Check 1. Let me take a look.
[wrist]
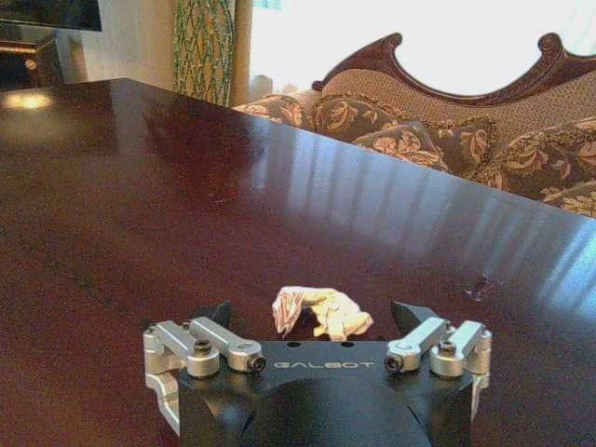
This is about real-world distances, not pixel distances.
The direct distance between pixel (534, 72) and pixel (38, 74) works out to seven feet.
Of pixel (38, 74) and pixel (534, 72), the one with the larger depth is pixel (38, 74).
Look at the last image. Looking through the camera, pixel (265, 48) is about eight feet away.
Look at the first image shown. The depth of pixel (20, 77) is six feet.
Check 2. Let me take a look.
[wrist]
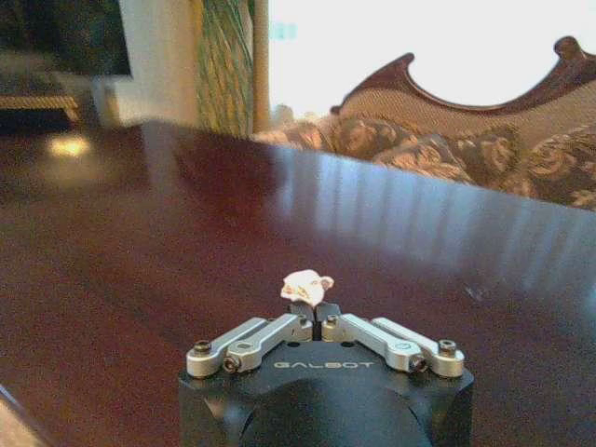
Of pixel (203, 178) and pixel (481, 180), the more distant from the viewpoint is pixel (481, 180).
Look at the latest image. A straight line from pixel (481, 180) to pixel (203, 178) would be four feet long.
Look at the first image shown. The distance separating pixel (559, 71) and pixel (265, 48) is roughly six feet.
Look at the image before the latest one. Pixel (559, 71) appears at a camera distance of four feet.
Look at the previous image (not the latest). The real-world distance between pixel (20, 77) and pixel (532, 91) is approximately eight feet.
